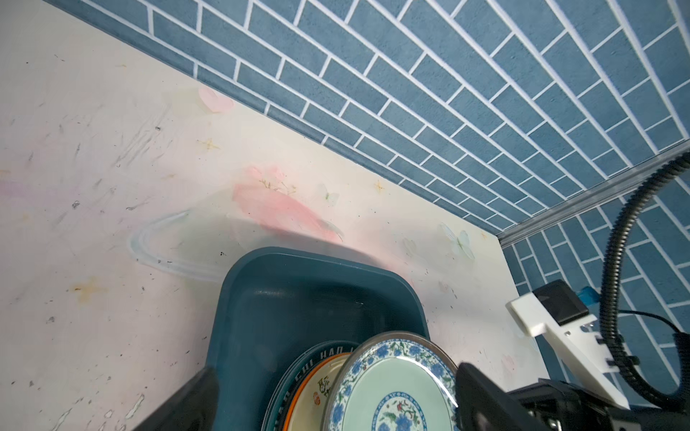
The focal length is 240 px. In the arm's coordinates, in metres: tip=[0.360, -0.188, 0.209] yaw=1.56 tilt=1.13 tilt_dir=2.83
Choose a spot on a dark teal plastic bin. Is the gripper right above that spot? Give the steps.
Dark teal plastic bin: at (295, 300)
Going straight down, the gripper lands at: (225, 394)
Gap right in the image ≈ 0.062 m
Gap up in the image ≈ 0.097 m
Image right, in the arm's axes = (cos(yaw), sin(yaw)) = (cos(1.56), sin(1.56)) = (0.011, 1.000)
Image up, in the arm's axes = (-sin(yaw), cos(yaw)) = (-1.000, 0.011)
Move = gap right × image right + gap up × image up = 0.062 × (0.011, 1.000) + 0.097 × (-1.000, 0.011) = (-0.096, 0.063) m
Target = tip + move = (0.360, -0.188) + (-0.096, 0.063) = (0.264, -0.125) m
Distance to move = √((-0.096)² + 0.063²) = 0.115 m
Lined up (within 0.02 m)? 0.115 ≥ 0.02, so no
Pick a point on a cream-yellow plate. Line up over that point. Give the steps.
Cream-yellow plate: at (312, 392)
Going straight down, the gripper lands at: (225, 394)
Gap right in the image ≈ 0.069 m
Gap up in the image ≈ 0.001 m
Image right, in the arm's axes = (cos(yaw), sin(yaw)) = (cos(1.56), sin(1.56)) = (0.011, 1.000)
Image up, in the arm's axes = (-sin(yaw), cos(yaw)) = (-1.000, 0.011)
Move = gap right × image right + gap up × image up = 0.069 × (0.011, 1.000) + 0.001 × (-1.000, 0.011) = (0.000, 0.069) m
Target = tip + move = (0.360, -0.188) + (0.000, 0.069) = (0.360, -0.119) m
Distance to move = √(0.000² + 0.069²) = 0.069 m
Already lined up (within 0.02 m)? 0.069 ≥ 0.02, so no
